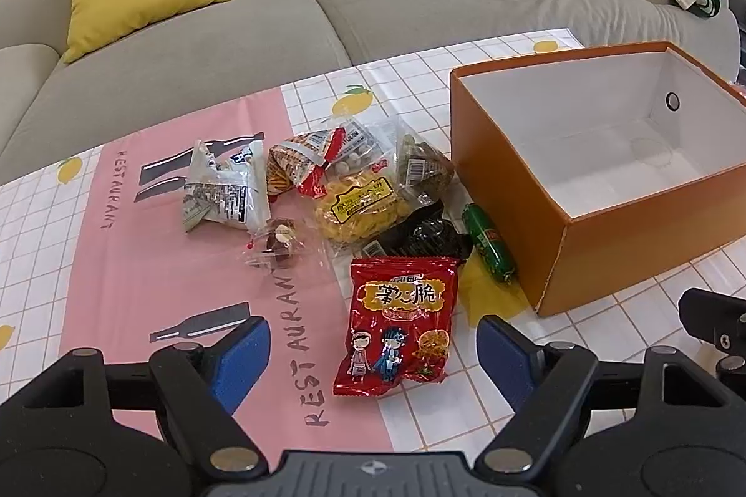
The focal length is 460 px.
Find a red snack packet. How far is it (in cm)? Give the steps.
Location: (402, 328)
Endpoints: (348, 319), (450, 334)
Size in pixels = √((450 − 348)² + (334 − 319)²) = 103 px
Actual size ≈ 8.0 cm
Depth = focal length × actual size ÷ size in pixels = 460 × 8.0 ÷ 103 = 35.7 cm
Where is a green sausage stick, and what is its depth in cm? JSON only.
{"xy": [489, 244], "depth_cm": 39.7}
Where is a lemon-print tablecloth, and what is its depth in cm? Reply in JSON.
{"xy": [28, 247], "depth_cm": 49.4}
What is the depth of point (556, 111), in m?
0.493
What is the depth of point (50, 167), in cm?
62.5
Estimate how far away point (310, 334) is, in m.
0.376
